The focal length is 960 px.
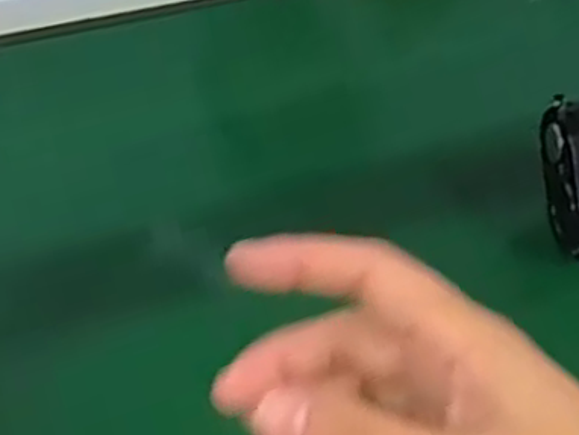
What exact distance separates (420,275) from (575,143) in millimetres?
213

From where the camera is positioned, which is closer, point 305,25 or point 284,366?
point 284,366

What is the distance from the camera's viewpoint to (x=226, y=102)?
1083 mm

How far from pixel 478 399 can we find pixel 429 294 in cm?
3.0

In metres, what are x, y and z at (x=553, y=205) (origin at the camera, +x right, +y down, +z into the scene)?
(0.125, -0.006, 0.450)

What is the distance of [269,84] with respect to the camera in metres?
1.049

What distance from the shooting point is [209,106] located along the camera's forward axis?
108.0 cm

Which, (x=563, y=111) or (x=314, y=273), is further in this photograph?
(x=563, y=111)

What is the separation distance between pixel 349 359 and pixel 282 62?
0.815 metres

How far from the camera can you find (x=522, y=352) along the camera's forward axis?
23.0cm

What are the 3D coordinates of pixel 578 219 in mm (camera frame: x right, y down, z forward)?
(130, 1, 427)

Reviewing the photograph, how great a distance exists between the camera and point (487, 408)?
221 millimetres

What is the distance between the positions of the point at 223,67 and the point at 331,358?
2.788 ft

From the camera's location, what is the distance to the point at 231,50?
1.075 metres

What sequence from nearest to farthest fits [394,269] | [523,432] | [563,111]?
[523,432] → [394,269] → [563,111]

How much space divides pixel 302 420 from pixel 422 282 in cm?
4.8

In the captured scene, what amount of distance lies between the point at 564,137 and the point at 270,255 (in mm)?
222

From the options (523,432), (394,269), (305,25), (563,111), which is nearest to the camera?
(523,432)

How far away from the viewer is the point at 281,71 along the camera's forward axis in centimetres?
104.8

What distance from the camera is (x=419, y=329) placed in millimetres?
239

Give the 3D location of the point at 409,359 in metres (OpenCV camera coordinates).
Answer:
(0.031, 0.037, 0.248)

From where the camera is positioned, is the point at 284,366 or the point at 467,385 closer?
the point at 467,385

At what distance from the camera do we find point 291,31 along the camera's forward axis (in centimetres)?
104.6
